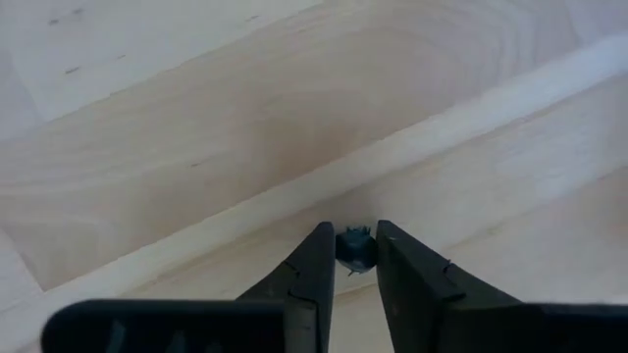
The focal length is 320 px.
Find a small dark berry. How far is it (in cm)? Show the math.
Location: (355, 249)
Opposite edges: (353, 228), (359, 272)
Size in the image = √((359 − 353)² + (272 − 228)²) = 44 px
Real size ≈ 1.4 cm
Distance from the camera = focal length × real size ÷ size in the image = 320 × 1.4 ÷ 44 = 10.2 cm
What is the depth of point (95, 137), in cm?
9.5
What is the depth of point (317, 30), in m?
0.101
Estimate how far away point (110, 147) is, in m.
0.096
